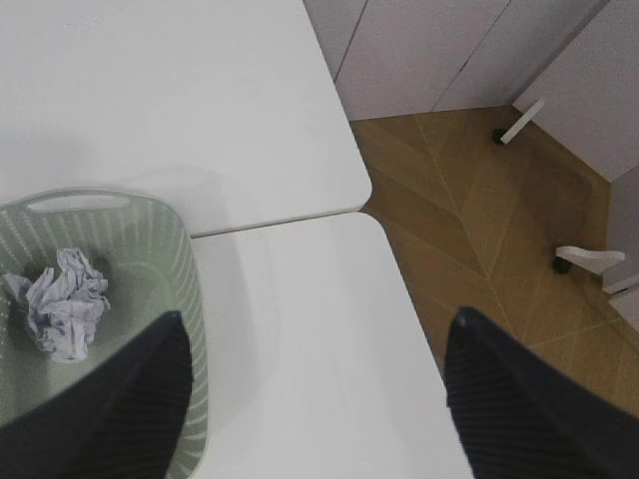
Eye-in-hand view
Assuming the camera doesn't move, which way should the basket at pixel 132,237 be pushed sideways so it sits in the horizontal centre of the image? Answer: Right.
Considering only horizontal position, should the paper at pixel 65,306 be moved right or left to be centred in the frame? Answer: Right.
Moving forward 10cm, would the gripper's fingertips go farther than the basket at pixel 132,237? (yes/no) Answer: No.
